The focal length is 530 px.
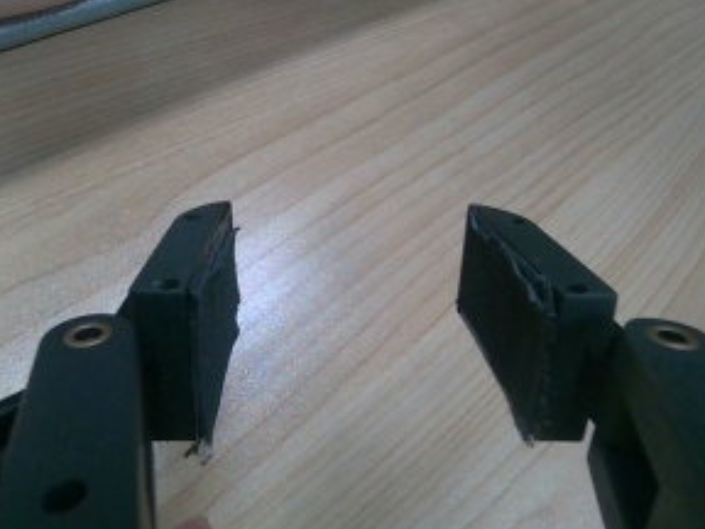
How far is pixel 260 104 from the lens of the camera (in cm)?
17.6

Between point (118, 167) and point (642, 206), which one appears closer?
point (118, 167)

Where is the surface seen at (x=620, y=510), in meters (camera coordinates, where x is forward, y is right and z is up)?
(0.067, 0.032, -0.030)

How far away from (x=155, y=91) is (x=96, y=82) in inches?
0.70

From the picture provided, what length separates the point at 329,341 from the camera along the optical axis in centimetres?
14.4

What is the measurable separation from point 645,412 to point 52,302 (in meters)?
0.125

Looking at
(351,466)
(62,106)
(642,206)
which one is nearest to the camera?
(351,466)

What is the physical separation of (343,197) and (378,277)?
0.095ft

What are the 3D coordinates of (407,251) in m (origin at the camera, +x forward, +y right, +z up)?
(0.166, 0.017, 0.004)

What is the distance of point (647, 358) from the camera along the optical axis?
6.8 centimetres

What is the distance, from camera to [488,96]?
0.213 meters

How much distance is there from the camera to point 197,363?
0.260 feet

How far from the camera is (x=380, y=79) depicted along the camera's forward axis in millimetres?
199

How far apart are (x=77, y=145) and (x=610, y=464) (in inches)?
5.87

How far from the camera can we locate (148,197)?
147 mm

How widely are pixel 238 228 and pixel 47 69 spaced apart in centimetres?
7.9

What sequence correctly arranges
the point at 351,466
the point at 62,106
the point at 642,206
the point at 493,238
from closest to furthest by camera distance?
the point at 493,238 → the point at 351,466 → the point at 62,106 → the point at 642,206

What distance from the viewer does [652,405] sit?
0.206 ft

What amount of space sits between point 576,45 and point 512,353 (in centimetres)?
21.1

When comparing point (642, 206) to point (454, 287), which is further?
point (642, 206)

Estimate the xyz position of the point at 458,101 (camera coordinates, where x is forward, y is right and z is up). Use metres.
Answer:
(0.206, 0.040, 0.062)

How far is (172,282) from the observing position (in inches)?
3.09

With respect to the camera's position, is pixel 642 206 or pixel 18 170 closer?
pixel 18 170
